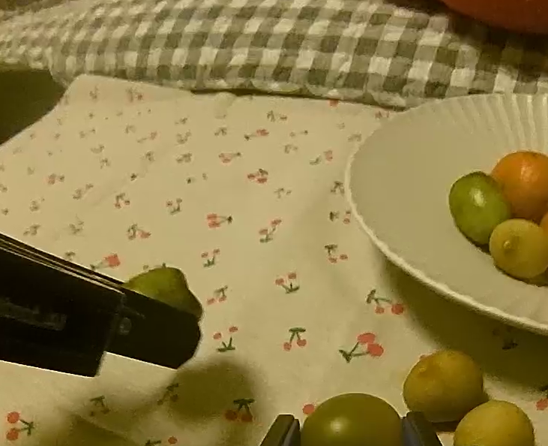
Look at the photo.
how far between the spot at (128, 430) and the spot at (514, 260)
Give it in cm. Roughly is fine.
Approx. 17 centimetres.
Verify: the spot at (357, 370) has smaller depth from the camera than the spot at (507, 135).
Yes.
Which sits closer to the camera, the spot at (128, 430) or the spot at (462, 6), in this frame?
The spot at (128, 430).
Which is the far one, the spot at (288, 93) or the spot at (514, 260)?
The spot at (288, 93).
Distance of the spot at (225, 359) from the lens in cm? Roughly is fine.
Approx. 22 centimetres.
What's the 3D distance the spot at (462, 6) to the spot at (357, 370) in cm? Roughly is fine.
Approx. 29 centimetres.
